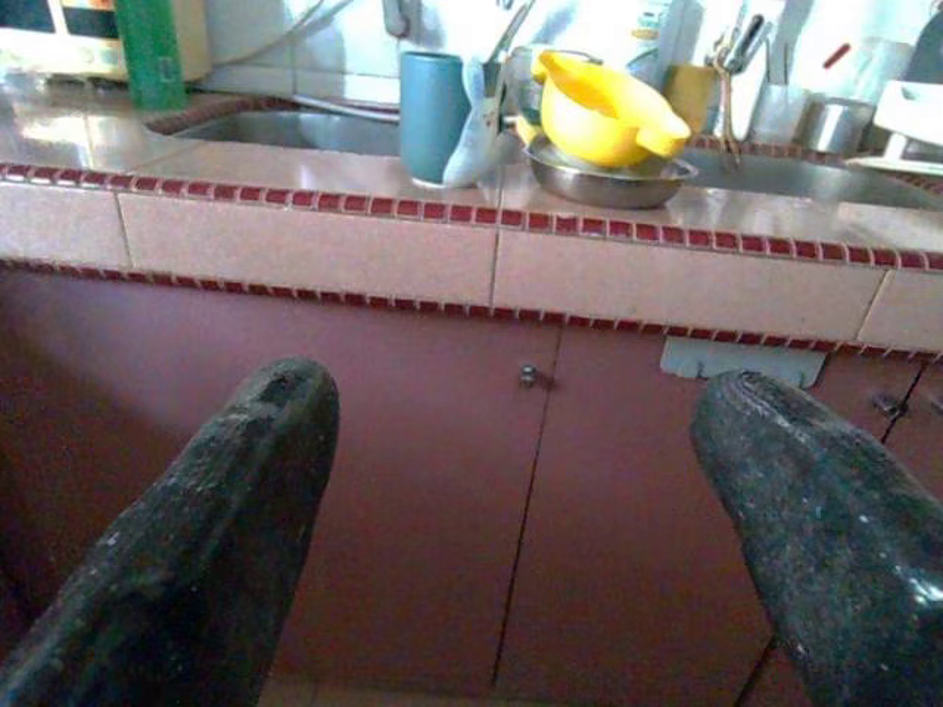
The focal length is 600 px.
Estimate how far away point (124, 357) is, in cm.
56.7
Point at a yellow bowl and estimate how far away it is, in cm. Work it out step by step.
Position in the image: (600, 117)
Opposite edges: (542, 98), (685, 140)
Size in the image = sqrt((685 - 542)^2 + (140 - 98)^2) = 149 px
Actual size: about 11.6 cm
Distance from the camera = focal length * actual size / size in the image = 600 * 11.6 / 149 = 46.7 cm
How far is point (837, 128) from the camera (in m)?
0.838
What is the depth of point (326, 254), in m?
0.445
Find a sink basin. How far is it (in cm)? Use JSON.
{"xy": [763, 176], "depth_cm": 86.1}
